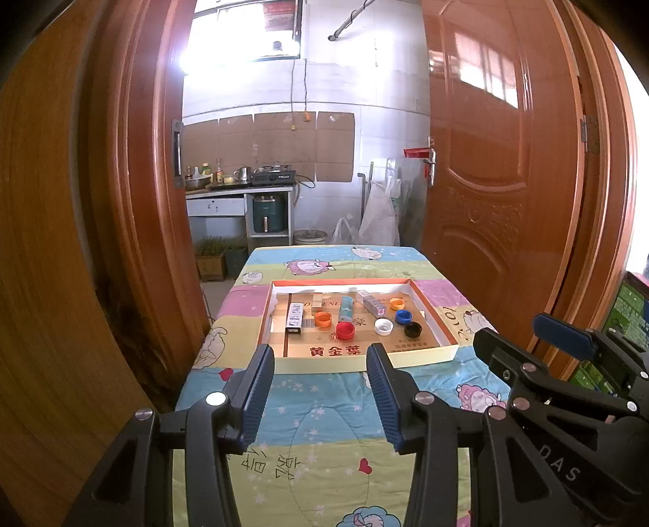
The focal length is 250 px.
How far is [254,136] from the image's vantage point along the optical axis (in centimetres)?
201.8

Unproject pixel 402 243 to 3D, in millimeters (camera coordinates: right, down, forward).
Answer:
(577, -156, 1814)

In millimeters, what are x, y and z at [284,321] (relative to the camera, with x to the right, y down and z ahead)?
(-69, 101, 428)

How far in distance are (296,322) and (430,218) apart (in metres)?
1.00

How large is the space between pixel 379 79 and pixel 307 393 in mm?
2516

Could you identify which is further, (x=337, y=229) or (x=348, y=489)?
(x=337, y=229)

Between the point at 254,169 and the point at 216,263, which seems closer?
the point at 216,263

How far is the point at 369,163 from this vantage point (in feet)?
7.16

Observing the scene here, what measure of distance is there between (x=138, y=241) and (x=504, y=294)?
0.91 meters

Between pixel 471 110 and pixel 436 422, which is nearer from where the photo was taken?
pixel 436 422

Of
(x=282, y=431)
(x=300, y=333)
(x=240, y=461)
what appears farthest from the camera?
(x=300, y=333)

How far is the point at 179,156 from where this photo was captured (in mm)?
306

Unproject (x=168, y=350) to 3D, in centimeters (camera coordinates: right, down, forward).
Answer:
(-21.6, 11.6, 28.4)

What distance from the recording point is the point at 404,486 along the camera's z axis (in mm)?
168

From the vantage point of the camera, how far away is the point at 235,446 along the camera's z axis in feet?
0.19

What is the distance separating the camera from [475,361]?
0.33 metres

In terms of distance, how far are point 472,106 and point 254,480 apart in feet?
3.81

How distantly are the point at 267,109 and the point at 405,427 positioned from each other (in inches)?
95.28

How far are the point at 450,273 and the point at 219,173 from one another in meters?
2.05

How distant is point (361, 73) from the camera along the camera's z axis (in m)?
1.84

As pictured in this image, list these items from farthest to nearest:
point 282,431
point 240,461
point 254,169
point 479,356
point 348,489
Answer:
point 254,169, point 282,431, point 240,461, point 348,489, point 479,356

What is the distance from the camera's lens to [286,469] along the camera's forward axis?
19.1 cm

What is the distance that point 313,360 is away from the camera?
0.31 m
